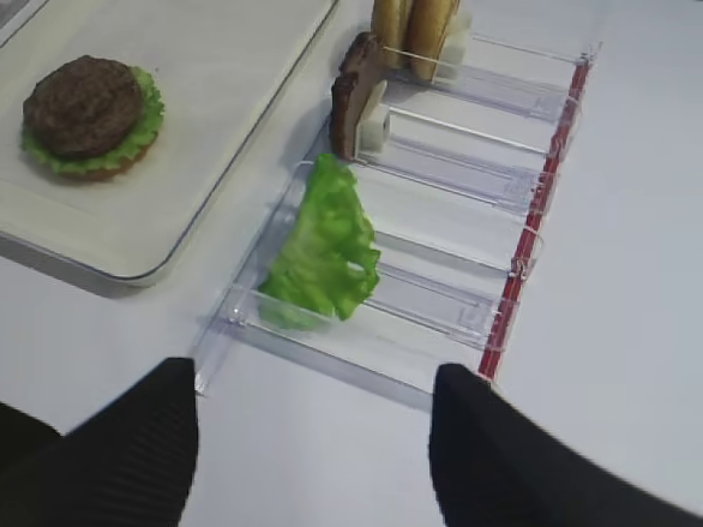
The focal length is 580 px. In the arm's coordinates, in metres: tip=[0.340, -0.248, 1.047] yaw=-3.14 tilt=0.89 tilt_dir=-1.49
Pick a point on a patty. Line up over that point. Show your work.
Patty: pixel (85, 107)
Spot straight below the gripper: (355, 522)
Gap right in the image ≈ -0.196 m
Gap up in the image ≈ 0.287 m
Image right, in the arm's axes = (cos(yaw), sin(yaw)) = (cos(-3.14), sin(-3.14)) = (-1.000, -0.002)
Image up, in the arm's axes = (-sin(yaw), cos(yaw)) = (0.002, -1.000)
Move = gap right × image right + gap up × image up = -0.196 × (-1.000, -0.002) + 0.287 × (0.002, -1.000) = (0.197, -0.287) m
New position = tip + move = (0.340, -0.248) + (0.197, -0.287) = (0.537, -0.535) m
Length of the move = √(0.197² + (-0.287)²) = 0.348 m
Lined up before moving (within 0.02 m)? 0.348 ≥ 0.02, so no
